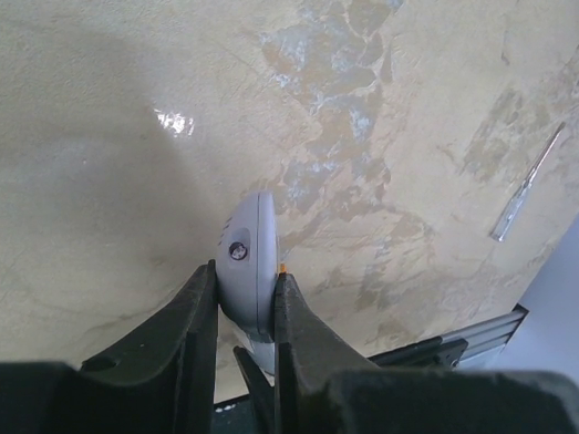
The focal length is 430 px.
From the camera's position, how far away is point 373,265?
0.371 meters

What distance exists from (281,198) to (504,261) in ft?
1.358

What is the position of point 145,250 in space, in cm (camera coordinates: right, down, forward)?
(-7.5, 1.8, 22.3)

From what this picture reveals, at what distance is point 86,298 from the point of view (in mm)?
217

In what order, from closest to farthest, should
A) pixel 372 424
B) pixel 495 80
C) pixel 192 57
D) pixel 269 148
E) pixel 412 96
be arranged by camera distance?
pixel 372 424 < pixel 192 57 < pixel 269 148 < pixel 412 96 < pixel 495 80

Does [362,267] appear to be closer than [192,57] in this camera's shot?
No

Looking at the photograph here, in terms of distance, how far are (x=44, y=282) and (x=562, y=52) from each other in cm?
42.1

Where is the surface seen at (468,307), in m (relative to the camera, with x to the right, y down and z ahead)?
(0.234, 0.118, 0.576)

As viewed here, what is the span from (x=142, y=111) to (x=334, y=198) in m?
0.148

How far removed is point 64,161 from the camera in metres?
0.174

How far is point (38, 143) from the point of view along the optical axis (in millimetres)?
164

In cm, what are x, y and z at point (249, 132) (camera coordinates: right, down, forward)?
(-2.1, -4.4, 22.2)

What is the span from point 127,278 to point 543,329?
28.25 inches

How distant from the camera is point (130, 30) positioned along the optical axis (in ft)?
0.533

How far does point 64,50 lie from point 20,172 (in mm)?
52

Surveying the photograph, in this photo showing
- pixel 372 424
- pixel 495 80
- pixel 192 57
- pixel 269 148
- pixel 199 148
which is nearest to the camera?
pixel 372 424

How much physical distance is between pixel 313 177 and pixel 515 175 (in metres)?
0.276

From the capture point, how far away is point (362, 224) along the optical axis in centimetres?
32.7

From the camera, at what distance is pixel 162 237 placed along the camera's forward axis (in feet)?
0.737

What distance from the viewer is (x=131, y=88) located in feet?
0.571

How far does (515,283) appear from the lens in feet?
2.106

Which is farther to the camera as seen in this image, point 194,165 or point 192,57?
point 194,165
